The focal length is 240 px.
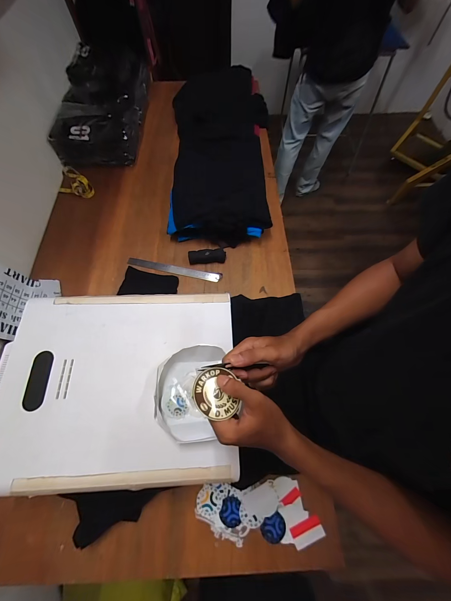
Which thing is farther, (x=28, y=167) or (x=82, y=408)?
(x=28, y=167)

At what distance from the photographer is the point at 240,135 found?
1019mm

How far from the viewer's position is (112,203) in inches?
38.02

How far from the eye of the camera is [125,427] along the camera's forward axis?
0.501 meters

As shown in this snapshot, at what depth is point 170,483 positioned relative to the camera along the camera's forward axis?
47.1 cm

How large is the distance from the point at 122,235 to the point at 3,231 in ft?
1.430

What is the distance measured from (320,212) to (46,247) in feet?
6.282

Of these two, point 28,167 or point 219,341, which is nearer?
point 219,341

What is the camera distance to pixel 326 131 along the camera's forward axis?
1.598m

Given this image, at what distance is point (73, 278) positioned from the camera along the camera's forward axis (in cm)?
82.0

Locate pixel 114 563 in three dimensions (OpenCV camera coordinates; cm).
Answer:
(-23.6, 56.1, 51.9)

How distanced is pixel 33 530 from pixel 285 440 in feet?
2.185

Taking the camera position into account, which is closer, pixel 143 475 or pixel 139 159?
pixel 143 475

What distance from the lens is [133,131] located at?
958 mm

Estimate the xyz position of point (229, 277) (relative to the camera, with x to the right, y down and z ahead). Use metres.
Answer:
(0.015, -0.078, 0.840)

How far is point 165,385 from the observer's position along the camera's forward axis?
0.523 metres

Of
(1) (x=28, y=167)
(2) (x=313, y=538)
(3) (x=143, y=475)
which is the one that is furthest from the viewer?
(1) (x=28, y=167)

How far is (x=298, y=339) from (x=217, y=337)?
0.234 meters

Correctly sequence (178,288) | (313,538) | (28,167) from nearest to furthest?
(313,538) < (178,288) < (28,167)

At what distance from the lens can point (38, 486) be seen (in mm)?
452

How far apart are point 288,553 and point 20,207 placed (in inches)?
53.68

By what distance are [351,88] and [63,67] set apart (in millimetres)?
1463

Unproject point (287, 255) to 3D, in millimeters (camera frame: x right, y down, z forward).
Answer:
(224, -160, 874)
